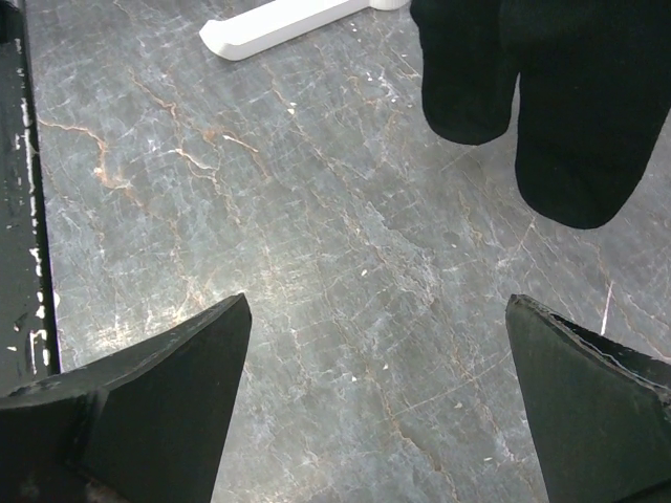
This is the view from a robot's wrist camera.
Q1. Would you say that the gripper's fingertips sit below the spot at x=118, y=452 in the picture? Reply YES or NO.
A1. NO.

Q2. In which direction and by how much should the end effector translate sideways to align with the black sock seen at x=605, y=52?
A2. 9.7 centimeters right to line up with the black sock seen at x=605, y=52.

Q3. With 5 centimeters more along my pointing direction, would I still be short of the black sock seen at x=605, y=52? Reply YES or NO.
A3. YES

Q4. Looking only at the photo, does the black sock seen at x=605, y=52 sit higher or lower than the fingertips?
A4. In the photo, the black sock seen at x=605, y=52 appears higher than the fingertips.

